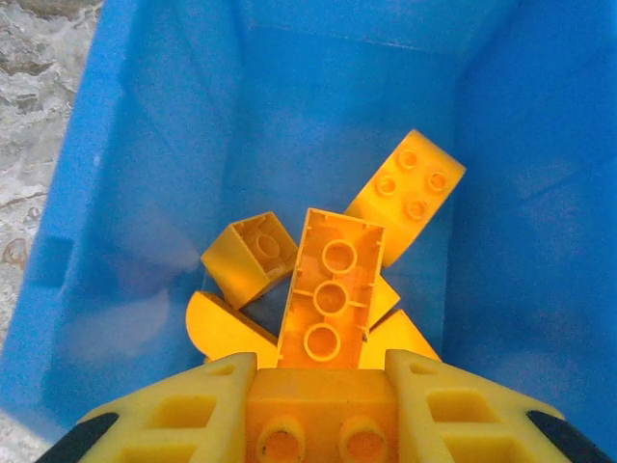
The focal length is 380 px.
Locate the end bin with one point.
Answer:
(145, 192)

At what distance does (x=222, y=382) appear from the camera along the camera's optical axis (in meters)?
0.07

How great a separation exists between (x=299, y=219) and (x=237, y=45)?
0.10 meters

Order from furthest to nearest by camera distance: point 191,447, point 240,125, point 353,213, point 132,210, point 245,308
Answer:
point 240,125, point 245,308, point 353,213, point 132,210, point 191,447

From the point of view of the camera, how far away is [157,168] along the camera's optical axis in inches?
4.84

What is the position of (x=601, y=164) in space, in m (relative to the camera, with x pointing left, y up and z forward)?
(-0.081, 0.019, 0.105)

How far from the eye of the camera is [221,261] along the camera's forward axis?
17.3 cm

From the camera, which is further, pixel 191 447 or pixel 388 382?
pixel 388 382

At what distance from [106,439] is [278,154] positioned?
0.17 m

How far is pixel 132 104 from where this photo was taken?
4.03 inches

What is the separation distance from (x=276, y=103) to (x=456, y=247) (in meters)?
0.13

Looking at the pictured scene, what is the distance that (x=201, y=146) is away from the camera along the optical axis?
0.535 ft

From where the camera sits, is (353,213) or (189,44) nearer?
(189,44)

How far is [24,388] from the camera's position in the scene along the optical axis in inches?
3.17

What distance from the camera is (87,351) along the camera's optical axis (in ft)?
0.31

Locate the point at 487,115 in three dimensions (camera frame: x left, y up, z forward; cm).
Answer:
(-8.3, 5.6, 17.9)

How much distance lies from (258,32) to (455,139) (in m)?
0.13

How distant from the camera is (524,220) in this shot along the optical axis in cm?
13.7
